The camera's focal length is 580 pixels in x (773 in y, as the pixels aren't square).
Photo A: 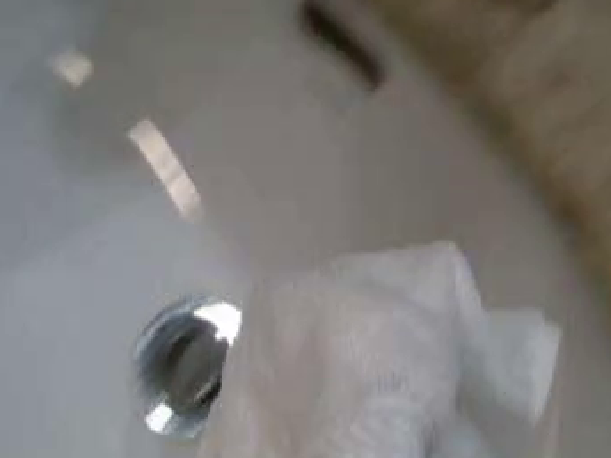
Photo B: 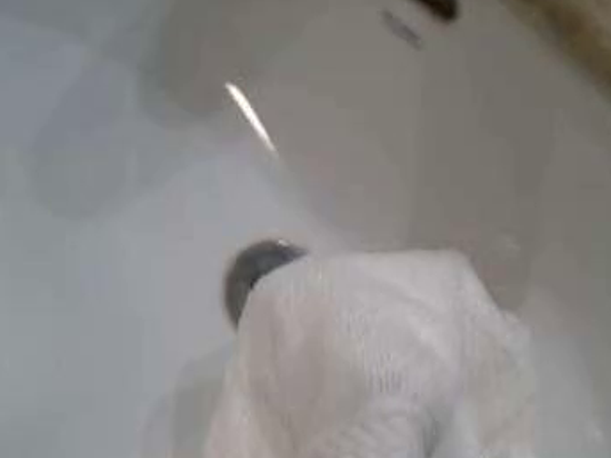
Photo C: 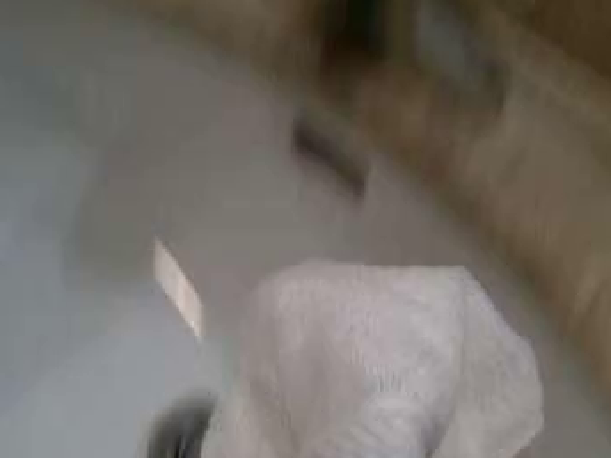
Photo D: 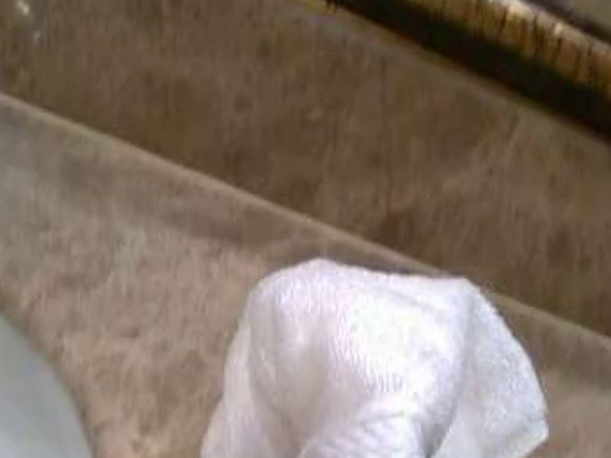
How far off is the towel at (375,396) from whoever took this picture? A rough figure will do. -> 17 centimeters
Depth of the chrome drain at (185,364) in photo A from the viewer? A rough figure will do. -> 31 centimeters
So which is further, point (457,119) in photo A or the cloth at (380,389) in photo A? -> Point (457,119) in photo A
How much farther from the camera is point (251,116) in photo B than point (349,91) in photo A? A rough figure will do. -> 10 centimeters
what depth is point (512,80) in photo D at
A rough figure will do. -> 39 centimeters
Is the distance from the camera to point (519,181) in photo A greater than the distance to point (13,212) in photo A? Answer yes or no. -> No
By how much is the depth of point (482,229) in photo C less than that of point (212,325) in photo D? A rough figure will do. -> 12 centimeters
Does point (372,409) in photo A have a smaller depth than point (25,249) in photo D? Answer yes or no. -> Yes
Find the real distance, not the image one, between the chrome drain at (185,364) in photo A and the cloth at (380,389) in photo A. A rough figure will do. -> 17 centimeters
